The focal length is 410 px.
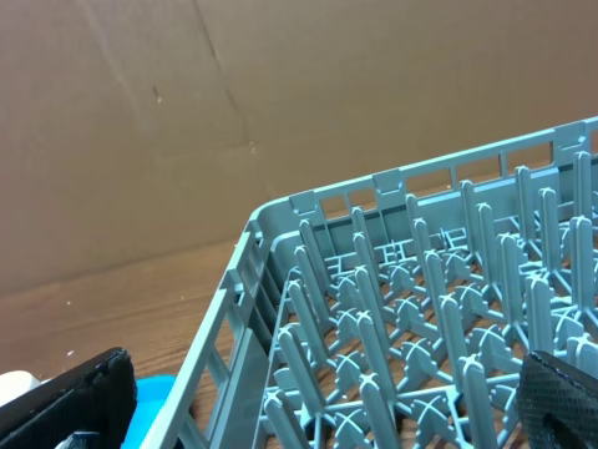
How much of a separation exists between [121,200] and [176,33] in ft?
0.909

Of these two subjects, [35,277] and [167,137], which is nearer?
[167,137]

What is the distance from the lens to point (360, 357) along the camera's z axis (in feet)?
1.100

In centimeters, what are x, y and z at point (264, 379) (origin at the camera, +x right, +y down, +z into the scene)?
(-2.8, 12.8, 33.5)

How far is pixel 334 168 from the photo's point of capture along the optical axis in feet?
1.984

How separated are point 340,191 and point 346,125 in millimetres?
171

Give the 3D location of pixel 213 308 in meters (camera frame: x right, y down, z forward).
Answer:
(-0.062, 0.062, 0.303)

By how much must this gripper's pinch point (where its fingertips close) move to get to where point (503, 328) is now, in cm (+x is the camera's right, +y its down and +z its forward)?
(16.0, 5.0, 22.1)

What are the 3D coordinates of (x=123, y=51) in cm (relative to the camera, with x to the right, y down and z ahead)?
(-23.8, -23.5, 56.3)

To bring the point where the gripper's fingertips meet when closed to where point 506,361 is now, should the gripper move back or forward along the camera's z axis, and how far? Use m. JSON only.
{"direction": "forward", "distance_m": 0.183}

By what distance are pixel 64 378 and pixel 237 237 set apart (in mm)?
599

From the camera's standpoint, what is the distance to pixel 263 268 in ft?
1.368

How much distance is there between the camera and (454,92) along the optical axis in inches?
21.12

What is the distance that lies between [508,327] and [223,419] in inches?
8.87

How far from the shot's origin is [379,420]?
23.1cm

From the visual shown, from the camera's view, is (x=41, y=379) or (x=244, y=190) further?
(x=244, y=190)

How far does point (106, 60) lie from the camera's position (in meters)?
0.571

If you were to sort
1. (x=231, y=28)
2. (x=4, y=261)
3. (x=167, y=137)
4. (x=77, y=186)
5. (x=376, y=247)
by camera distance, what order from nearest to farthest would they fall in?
(x=376, y=247), (x=231, y=28), (x=167, y=137), (x=77, y=186), (x=4, y=261)

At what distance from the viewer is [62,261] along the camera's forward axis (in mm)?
737

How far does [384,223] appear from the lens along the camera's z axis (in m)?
0.452

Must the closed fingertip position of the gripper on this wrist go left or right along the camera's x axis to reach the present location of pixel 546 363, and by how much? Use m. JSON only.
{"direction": "right", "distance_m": 0.046}

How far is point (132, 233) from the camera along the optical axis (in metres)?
0.696

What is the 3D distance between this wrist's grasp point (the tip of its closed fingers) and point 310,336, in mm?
256

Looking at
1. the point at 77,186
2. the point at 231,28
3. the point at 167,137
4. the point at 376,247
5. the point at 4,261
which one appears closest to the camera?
the point at 376,247

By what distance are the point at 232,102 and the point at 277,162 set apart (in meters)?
0.106

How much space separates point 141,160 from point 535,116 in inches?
22.77

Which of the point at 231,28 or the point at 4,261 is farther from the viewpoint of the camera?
the point at 4,261
